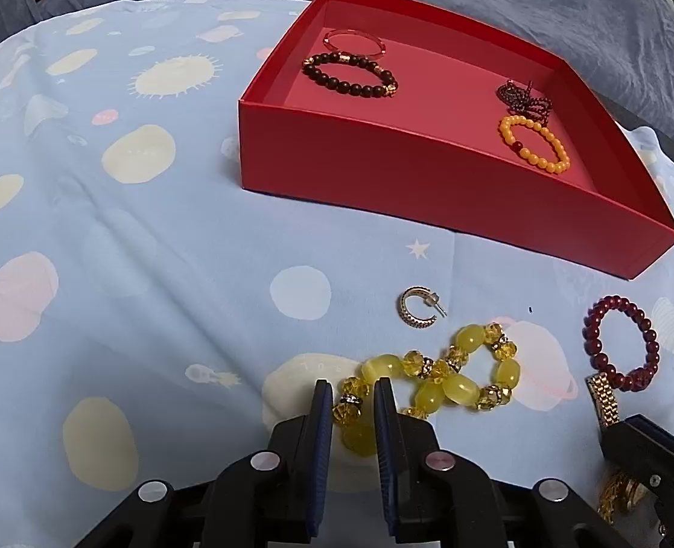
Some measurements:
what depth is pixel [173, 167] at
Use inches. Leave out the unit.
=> 6.7
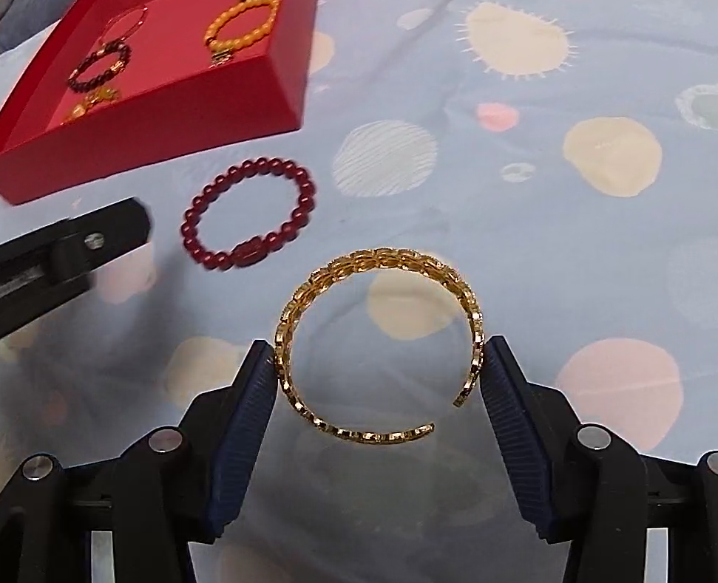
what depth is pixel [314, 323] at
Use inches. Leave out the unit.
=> 6.8
